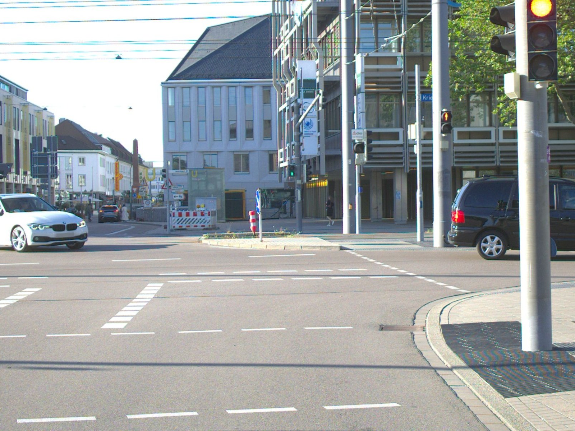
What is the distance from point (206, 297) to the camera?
58.5 feet

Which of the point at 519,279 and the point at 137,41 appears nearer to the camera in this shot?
the point at 519,279

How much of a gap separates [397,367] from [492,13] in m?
48.0

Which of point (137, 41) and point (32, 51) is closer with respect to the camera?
point (137, 41)

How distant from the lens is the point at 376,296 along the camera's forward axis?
1784 centimetres

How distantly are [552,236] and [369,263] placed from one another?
3841 mm

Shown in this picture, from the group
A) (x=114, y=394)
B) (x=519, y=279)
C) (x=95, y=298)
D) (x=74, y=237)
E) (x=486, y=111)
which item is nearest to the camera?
(x=114, y=394)

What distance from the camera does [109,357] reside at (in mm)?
11298

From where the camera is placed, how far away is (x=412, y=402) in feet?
29.3

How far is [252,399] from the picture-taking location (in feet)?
30.2

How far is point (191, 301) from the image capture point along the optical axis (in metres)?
17.1

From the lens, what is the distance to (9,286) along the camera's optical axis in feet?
65.5

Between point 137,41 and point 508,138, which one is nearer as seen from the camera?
point 137,41

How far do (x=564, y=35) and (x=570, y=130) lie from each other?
1141cm

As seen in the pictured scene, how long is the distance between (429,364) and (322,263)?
13905 millimetres

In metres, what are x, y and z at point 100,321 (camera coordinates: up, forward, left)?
(-1.25, 14.57, 2.22)

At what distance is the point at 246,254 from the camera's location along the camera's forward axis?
27.8 m

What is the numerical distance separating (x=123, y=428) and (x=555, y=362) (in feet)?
14.6

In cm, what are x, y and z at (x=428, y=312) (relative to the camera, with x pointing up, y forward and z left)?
(-121, 1538, -177)

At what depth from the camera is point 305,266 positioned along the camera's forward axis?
24041 mm

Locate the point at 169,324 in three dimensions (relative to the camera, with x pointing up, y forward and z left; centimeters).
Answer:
(-124, 1400, 134)

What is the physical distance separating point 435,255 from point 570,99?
143 ft

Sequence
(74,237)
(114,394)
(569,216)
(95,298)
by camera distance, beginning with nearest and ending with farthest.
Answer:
(114,394) < (95,298) < (569,216) < (74,237)
